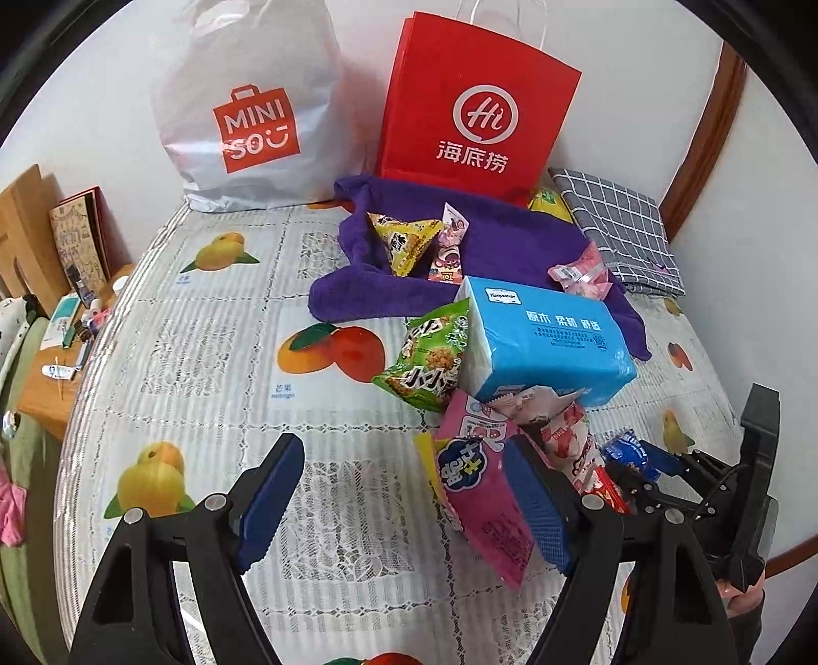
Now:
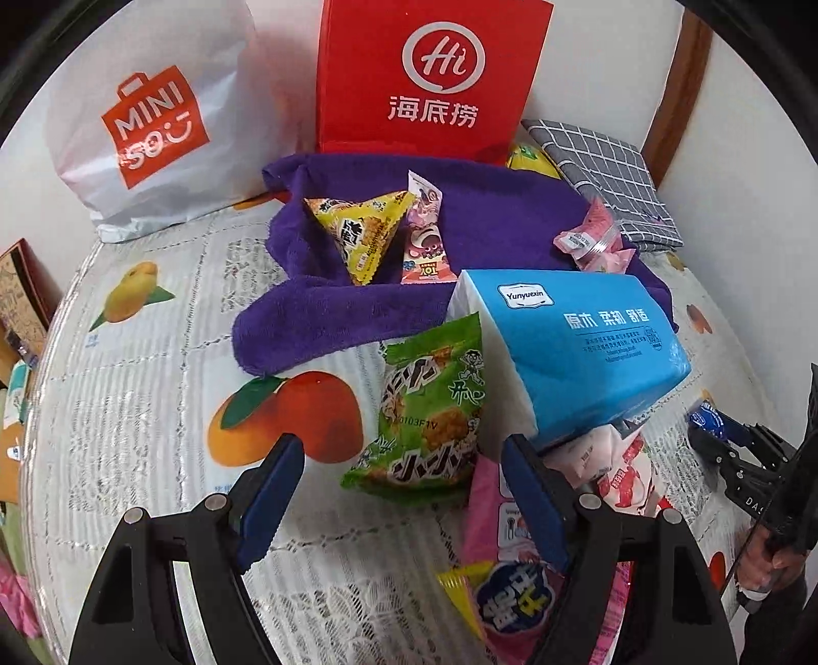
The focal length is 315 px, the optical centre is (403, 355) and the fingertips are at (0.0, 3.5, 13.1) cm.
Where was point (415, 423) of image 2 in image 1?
[423, 351]
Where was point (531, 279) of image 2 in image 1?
[511, 288]
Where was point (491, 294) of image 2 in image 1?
[479, 291]
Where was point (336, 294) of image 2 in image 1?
[383, 279]
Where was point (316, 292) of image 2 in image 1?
[371, 275]
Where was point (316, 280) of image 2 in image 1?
[372, 267]
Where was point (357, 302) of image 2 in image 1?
[396, 286]
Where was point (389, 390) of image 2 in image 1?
[409, 338]
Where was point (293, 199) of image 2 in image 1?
[357, 210]
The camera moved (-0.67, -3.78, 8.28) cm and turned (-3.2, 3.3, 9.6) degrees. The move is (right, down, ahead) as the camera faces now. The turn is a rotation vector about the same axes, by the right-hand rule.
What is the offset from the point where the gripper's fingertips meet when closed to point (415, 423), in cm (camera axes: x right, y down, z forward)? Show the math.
Match in image 1: (423, 351)
Lens distortion: small
Without the rotation = (423, 351) rotated by (3.2, -3.3, -9.6) degrees = (403, 332)
Shift in y = 332 − 423 = -91 px
Pixels from centre = 332 − 355 = -23 px
Depth = (focal length × move down − pixels from centre × move ahead) ÷ shift = (315 × (-3.78) − (-23) × 8.28) ÷ (-91) = (-1190.7 − (-190.44)) ÷ (-91) = -1000.26 ÷ (-91) = 11.0 cm
Right of the camera = (x − centre x) × depth ÷ focal length = (415 − 403) × 11.0 ÷ 315 = 0.4 cm
Down from the camera = (y − centre y) × depth ÷ focal length = (423 − 355) × 11.0 ÷ 315 = 2.4 cm
From the fingertips = (right, down, depth) − fingertips = (0.4, 2.4, 11.0) − (0.0, 3.5, 13.1) = (0.4, -1.1, -2.1) cm
Between the fingers? maybe
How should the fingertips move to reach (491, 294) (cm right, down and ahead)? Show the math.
Match in image 1: (479, 291)
Lens distortion: small
Without the rotation = (479, 291) rotated by (3.2, -3.3, -9.6) degrees = (448, 263)
Shift in x = 448 − 491 = -43 px
Pixels from centre = 448 − 403 = 45 px
Depth = (focal length × move right − pixels from centre × move ahead) ÷ shift = (315 × (-0.67) − 45 × 8.28) ÷ (-43) = (-211.05 − 372.6) ÷ (-43) = -583.65 ÷ (-43) = 13.6 cm
Right of the camera = (x − centre x) × depth ÷ focal length = (491 − 403) × 13.6 ÷ 315 = 3.8 cm
Down from the camera = (y − centre y) × depth ÷ focal length = (294 − 355) × 13.6 ÷ 315 = -2.6 cm
From the fingertips = (right, down, depth) − fingertips = (3.8, -2.6, 13.6) − (0.0, 3.5, 13.1) = (3.8, -6.1, 0.5) cm
Between the fingers? no
